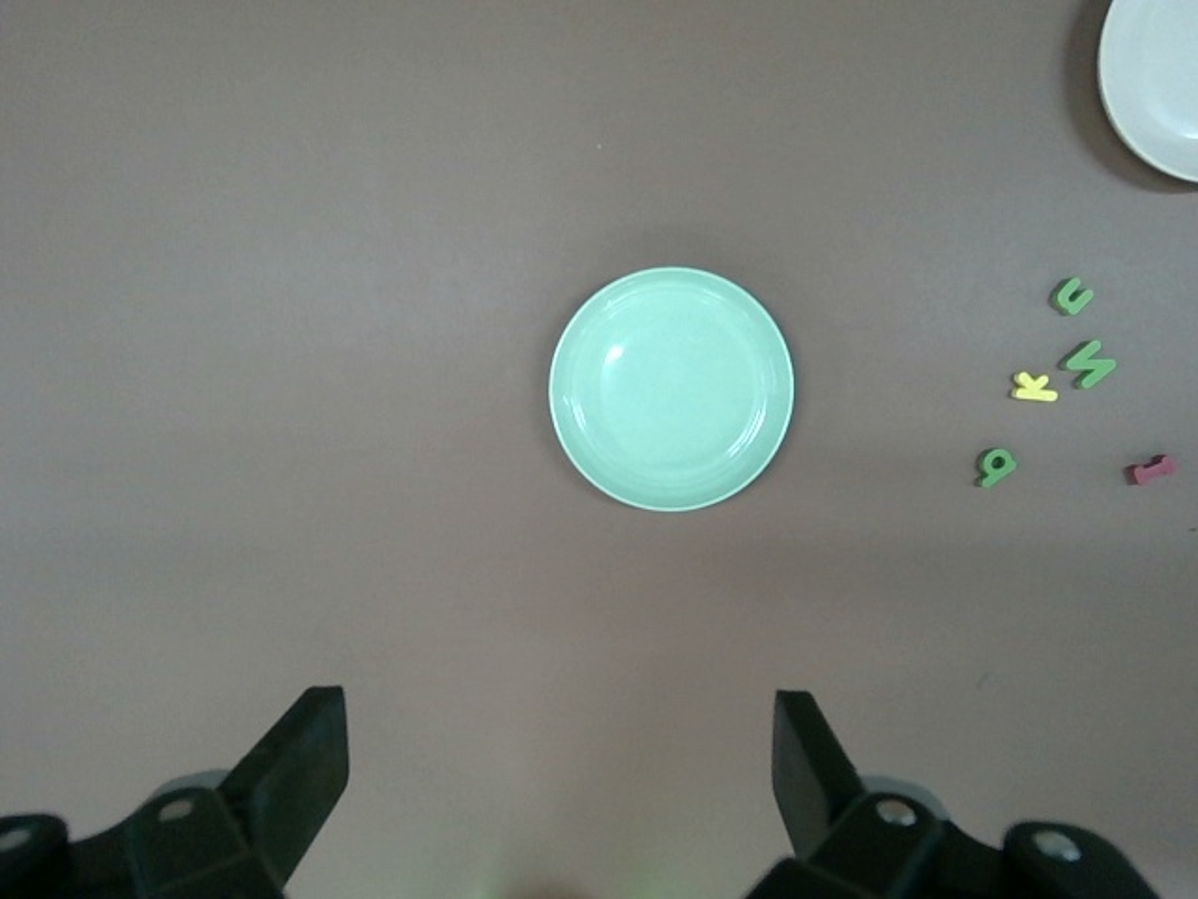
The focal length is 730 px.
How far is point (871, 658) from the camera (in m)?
0.644
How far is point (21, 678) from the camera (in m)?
0.690
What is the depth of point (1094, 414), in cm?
60.5
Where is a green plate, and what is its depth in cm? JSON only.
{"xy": [671, 390], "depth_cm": 61.7}
